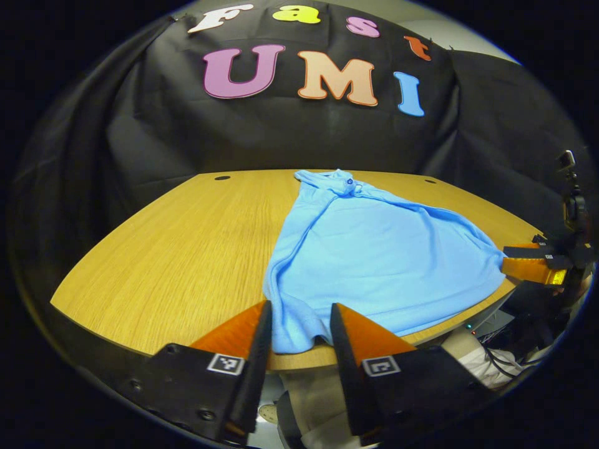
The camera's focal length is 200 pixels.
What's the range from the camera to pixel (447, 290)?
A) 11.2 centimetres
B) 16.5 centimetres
B
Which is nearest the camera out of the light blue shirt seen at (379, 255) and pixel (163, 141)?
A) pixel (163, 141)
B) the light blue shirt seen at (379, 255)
B
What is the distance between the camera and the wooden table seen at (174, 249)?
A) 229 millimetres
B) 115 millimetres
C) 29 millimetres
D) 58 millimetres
A
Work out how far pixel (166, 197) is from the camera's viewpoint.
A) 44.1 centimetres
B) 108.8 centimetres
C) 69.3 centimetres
A
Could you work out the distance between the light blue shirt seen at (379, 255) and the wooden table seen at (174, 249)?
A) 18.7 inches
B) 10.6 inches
B
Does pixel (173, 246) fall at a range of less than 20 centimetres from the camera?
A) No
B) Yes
A
